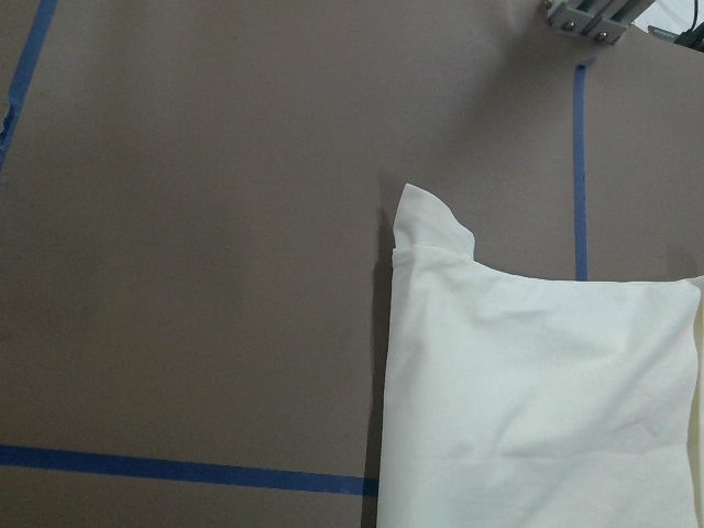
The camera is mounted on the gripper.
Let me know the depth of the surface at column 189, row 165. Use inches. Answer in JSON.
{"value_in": 12.8}
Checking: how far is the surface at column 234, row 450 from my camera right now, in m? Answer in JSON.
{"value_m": 0.290}
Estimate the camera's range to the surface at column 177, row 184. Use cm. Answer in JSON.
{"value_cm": 32.1}
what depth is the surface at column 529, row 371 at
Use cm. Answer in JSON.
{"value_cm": 34.5}
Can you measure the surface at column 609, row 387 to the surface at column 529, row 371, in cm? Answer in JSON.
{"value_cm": 6.3}
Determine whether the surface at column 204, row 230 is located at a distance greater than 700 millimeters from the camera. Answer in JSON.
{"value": false}
